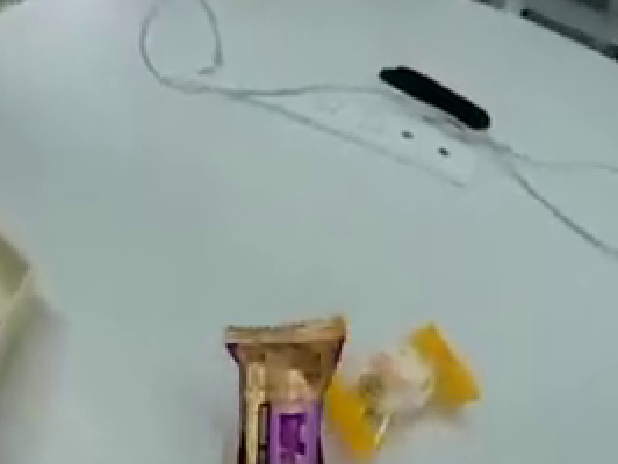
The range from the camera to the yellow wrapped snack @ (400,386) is 20.4 cm.
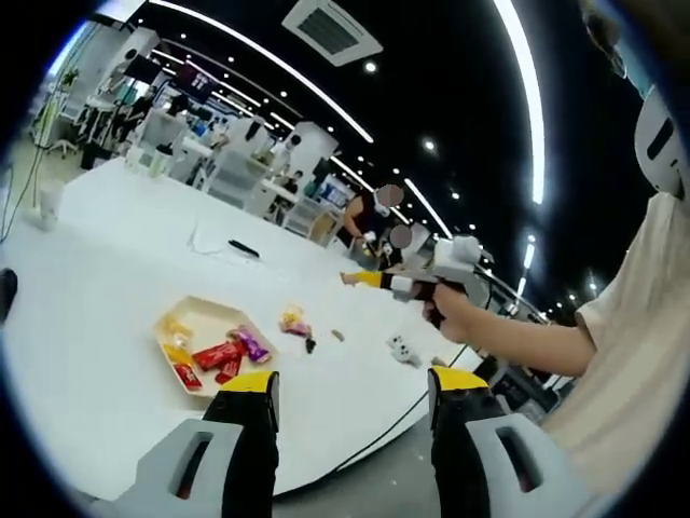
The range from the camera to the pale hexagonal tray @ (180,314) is 30.1 cm.
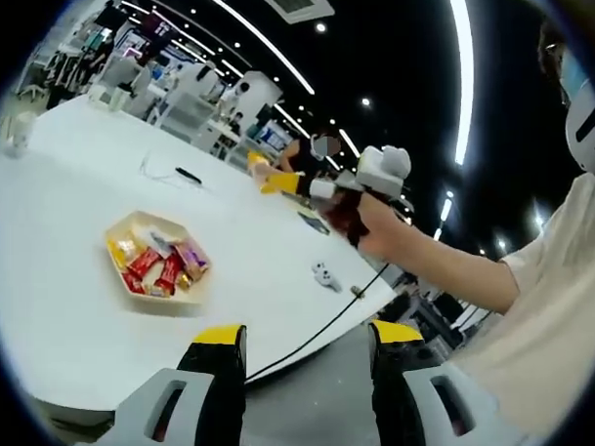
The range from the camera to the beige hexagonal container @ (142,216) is 31.9 cm.
